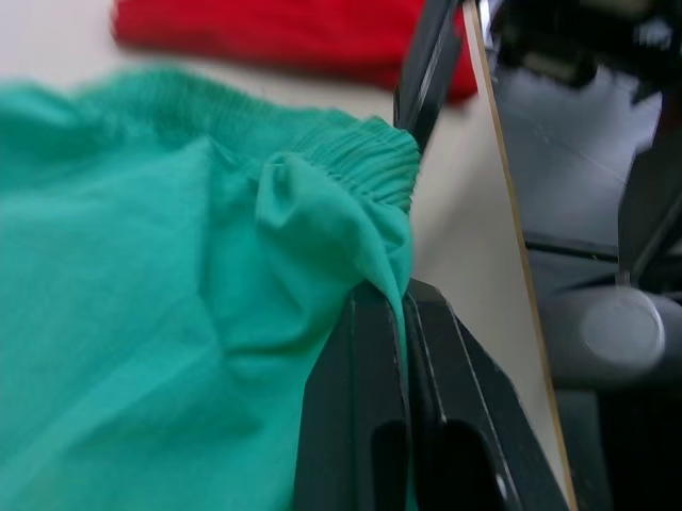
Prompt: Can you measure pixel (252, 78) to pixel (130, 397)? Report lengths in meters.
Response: About 0.187m.

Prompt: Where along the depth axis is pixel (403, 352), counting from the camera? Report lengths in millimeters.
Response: About 68mm.

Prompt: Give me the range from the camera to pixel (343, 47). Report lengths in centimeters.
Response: About 24.0cm.

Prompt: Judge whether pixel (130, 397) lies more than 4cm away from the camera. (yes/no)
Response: Yes.

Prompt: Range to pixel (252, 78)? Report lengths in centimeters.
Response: About 22.2cm.

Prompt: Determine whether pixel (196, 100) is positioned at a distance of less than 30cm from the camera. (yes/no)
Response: Yes.

